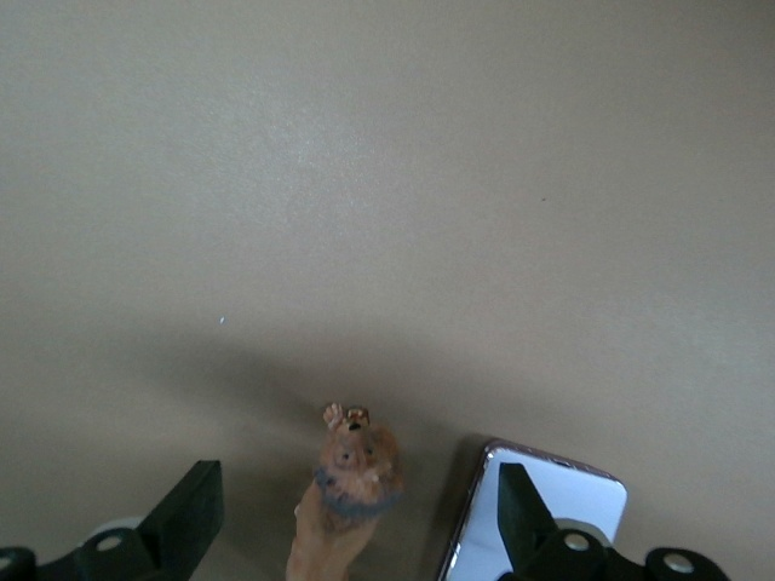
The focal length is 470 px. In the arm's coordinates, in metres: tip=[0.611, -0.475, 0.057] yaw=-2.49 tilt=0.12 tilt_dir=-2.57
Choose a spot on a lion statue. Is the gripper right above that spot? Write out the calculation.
Lion statue: pixel (355, 471)
Where the gripper would land: (361, 471)
Error right in the picture ≈ -0.001 m
Error up in the picture ≈ 0.000 m
Picture right, in the arm's axes = (cos(yaw), sin(yaw)) = (cos(-2.49), sin(-2.49)) = (-0.795, -0.606)
Picture up, in the arm's axes = (-sin(yaw), cos(yaw)) = (0.606, -0.795)
Move = error right · picture right + error up · picture up = -0.001 · (-0.795, -0.606) + 0.000 · (0.606, -0.795) = (0.001, 0.001) m
New position = tip + move = (0.611, -0.475) + (0.001, 0.001) = (0.612, -0.474) m
Length of the move = √(0.001² + 0.001²) = 0.001 m
Lined up (within 0.02 m)? 0.001 < 0.02, so yes
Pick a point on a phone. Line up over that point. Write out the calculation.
Phone: pixel (593, 504)
Where the gripper would land: (361, 471)
Error right in the picture ≈ 0.117 m
Error up in the picture ≈ -0.051 m
Picture right, in the arm's axes = (cos(yaw), sin(yaw)) = (cos(-2.49), sin(-2.49)) = (-0.795, -0.606)
Picture up, in the arm's axes = (-sin(yaw), cos(yaw)) = (0.606, -0.795)
Move = error right · picture right + error up · picture up = 0.117 · (-0.795, -0.606) + (-0.051) · (0.606, -0.795) = (-0.124, -0.030) m
New position = tip + move = (0.611, -0.475) + (-0.124, -0.030) = (0.487, -0.505) m
Length of the move = √((-0.124)² + (-0.030)²) = 0.128 m
Lined up before the move (within 0.02 m)? 0.128 ≥ 0.02, so no
